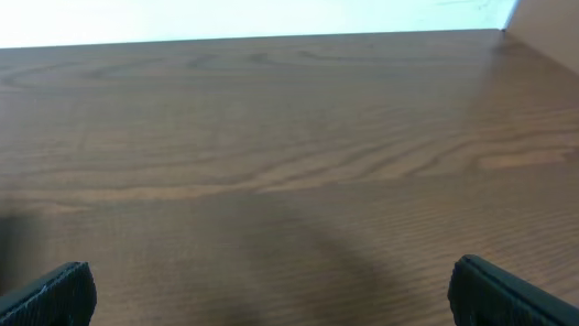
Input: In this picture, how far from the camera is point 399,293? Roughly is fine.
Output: 10 in.
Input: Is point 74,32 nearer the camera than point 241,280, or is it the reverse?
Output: Point 241,280.
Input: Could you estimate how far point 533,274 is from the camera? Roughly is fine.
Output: 11 in.
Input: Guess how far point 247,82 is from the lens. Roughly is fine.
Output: 18 in.
